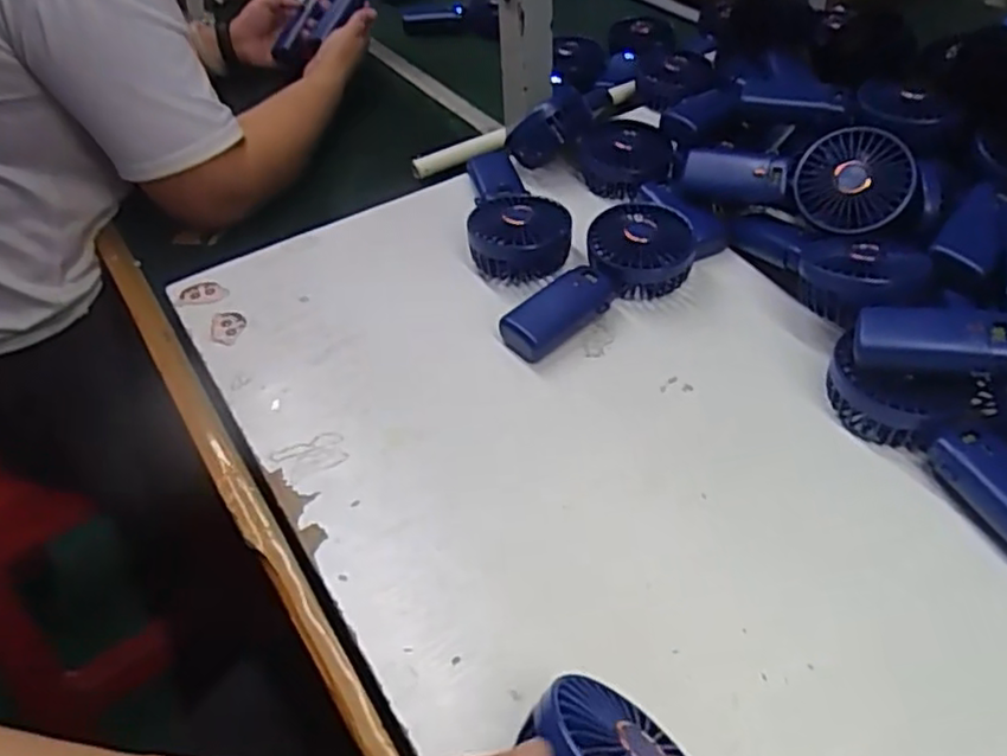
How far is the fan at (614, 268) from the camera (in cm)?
61.3
